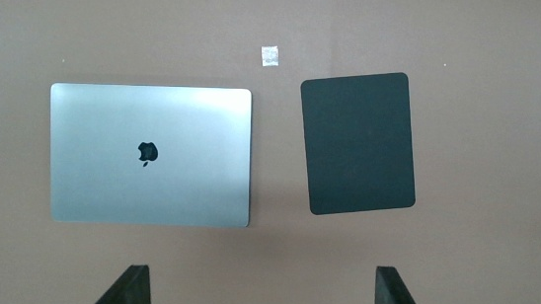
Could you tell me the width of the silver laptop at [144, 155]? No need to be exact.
around 21 centimetres
